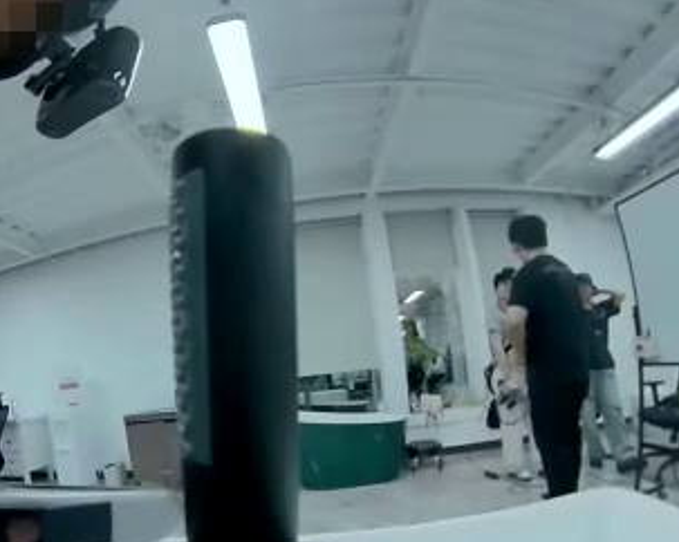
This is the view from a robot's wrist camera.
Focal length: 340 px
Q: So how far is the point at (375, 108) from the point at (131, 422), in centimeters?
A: roughly 319.2 cm
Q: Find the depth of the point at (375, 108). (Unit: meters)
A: roughly 2.684 m
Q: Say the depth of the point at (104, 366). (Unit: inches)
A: roughly 111.0 in
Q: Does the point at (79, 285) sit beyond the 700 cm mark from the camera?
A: no
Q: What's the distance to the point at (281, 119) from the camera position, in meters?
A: roughly 2.592 m
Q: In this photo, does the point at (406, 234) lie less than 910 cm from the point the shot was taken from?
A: yes
